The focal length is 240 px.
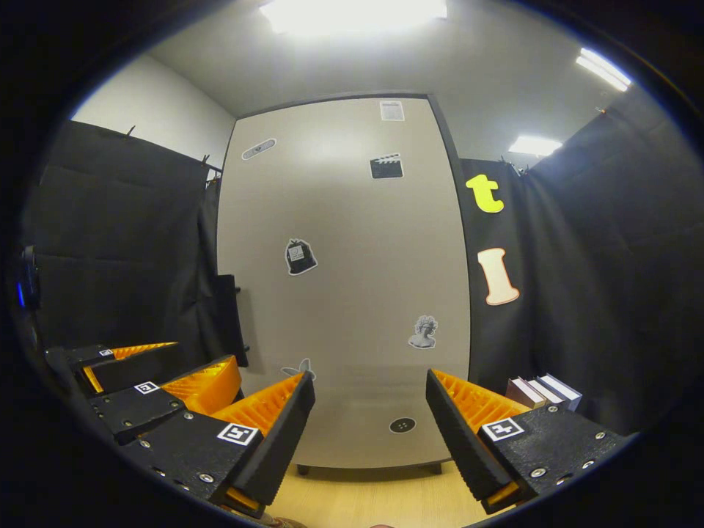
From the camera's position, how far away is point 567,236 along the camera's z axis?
0.701 meters

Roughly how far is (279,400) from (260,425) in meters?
0.029

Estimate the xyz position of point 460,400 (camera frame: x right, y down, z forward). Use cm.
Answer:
(5.6, 8.2, 9.5)

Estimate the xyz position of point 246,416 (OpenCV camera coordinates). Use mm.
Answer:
(-51, 79, 79)

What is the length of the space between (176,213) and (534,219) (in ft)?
4.895

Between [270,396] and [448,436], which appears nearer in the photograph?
[448,436]

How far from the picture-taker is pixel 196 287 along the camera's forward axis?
67.9cm

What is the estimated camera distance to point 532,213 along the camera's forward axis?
0.826 meters

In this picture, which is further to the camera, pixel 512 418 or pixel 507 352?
pixel 507 352

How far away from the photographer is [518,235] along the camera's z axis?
88.2cm

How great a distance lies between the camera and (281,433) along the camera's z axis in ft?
0.241

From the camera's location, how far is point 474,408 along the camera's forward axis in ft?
0.266

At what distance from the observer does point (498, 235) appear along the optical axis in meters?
0.899

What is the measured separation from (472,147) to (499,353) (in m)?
1.739

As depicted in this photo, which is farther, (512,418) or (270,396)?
(270,396)

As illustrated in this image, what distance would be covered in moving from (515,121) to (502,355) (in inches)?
101.35

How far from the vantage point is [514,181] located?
911mm

